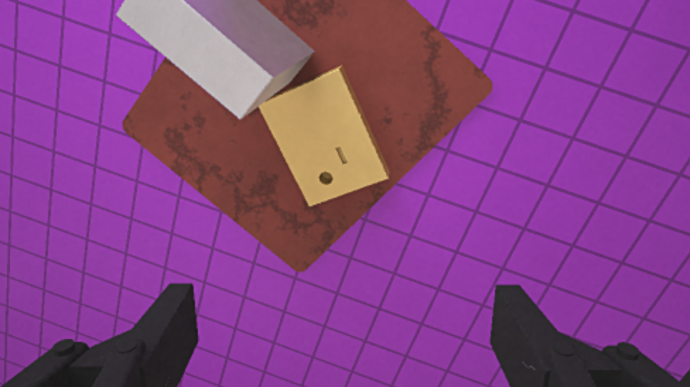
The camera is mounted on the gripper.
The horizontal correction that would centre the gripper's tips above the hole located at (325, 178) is 78 mm.
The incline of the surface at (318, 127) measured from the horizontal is 0 deg.
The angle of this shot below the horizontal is 64 deg.
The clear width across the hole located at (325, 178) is 12 mm.
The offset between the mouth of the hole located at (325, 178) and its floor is 13 mm.
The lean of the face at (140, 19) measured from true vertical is 90 deg.
